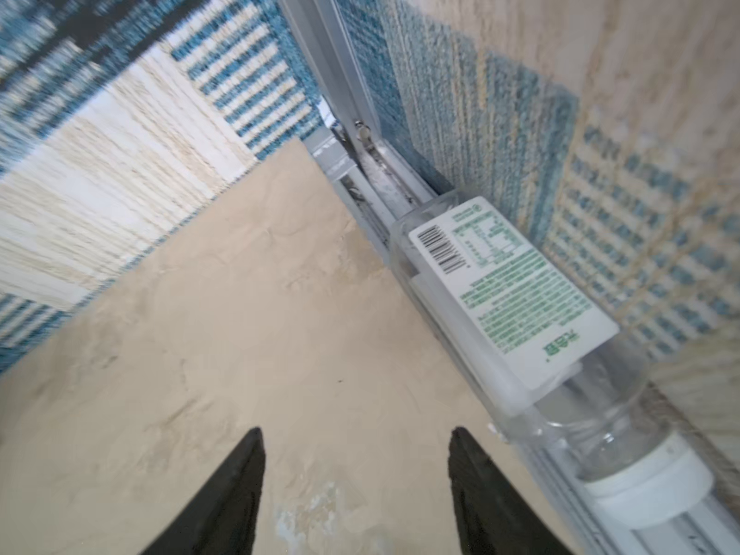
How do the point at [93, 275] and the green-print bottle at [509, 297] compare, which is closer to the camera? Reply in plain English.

From the camera's viewpoint, the closer of the point at [93, 275] and the green-print bottle at [509, 297] is the green-print bottle at [509, 297].

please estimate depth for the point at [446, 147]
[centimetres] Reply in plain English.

The z-distance from the camera to the point at [446, 147] is 20.1 centimetres.

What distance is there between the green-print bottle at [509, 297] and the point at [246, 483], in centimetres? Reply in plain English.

distance from the green-print bottle at [509, 297] to the point at [246, 483] is roughly 13.1 centimetres

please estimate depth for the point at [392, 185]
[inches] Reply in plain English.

The camera is separated from the point at [392, 185] by 10.6 inches.

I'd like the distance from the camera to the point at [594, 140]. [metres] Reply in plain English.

Looking through the camera, the point at [594, 140] is about 0.095 metres away.

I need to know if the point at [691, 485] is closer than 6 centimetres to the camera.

no

